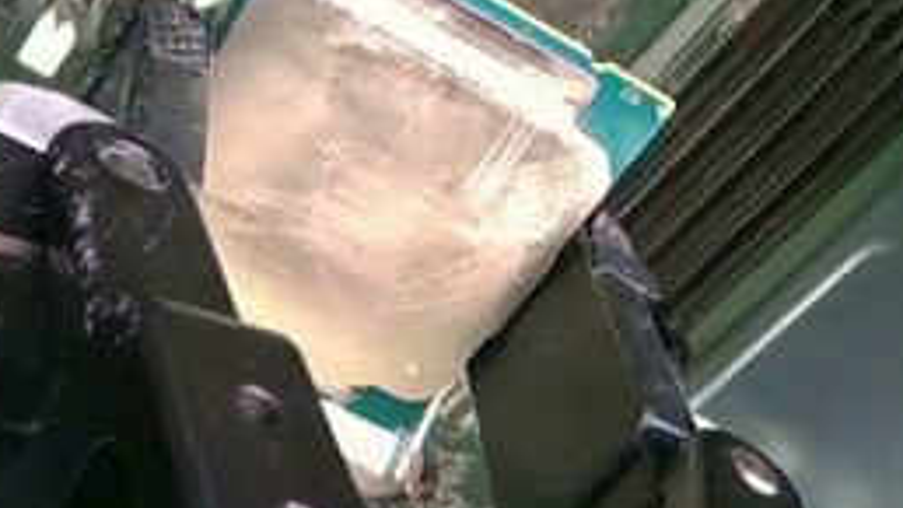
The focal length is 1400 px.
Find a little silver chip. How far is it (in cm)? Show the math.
Pixel: (407, 134)
Endpoints: (212, 73), (541, 273)
Span in the image = sqrt((541 - 212)**2 + (273 - 73)**2) = 385 px
Actual span ~ 4.1 cm
Distance = focal length * actual span / span in the image = 1400 * 4.1 / 385 = 14.9 cm
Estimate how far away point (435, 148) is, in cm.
14.0
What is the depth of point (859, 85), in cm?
24.9
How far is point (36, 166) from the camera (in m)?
0.115
